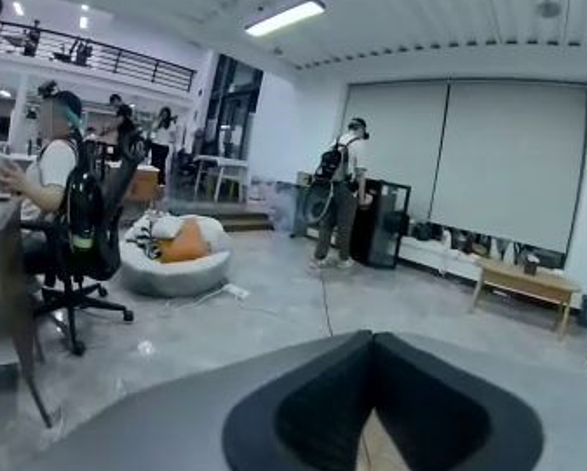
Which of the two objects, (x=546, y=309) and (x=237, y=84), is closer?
(x=546, y=309)

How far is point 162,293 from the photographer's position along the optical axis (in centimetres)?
185.9

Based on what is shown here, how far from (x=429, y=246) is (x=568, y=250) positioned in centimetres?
161.4

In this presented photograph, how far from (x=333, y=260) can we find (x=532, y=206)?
7.716ft

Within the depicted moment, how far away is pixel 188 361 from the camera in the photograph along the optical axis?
1.307 meters

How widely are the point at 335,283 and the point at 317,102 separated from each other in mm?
3034

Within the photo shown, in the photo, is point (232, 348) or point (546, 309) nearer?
point (232, 348)

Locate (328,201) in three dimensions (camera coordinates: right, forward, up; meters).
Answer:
(0.322, 2.477, 0.322)

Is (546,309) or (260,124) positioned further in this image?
(260,124)

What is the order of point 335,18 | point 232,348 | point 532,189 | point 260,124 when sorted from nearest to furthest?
point 232,348, point 532,189, point 335,18, point 260,124

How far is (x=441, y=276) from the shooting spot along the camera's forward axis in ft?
9.252

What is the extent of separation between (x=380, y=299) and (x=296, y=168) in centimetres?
289.1

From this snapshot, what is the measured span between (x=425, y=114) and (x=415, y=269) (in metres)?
2.083

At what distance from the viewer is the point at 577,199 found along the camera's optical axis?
1.693m

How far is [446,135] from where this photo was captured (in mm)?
2764

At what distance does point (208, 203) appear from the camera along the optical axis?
4200mm

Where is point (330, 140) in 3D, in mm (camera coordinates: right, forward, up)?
(521, 3882, 1466)

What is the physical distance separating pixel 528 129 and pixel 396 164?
178.6cm

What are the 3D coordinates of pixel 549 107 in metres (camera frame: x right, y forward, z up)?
(2.743, 1.778, 1.403)

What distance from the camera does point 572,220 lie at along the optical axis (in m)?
1.759

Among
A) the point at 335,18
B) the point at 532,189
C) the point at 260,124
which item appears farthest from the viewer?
the point at 260,124

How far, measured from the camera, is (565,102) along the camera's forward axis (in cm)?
162.7

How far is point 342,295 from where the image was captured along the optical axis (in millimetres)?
2217
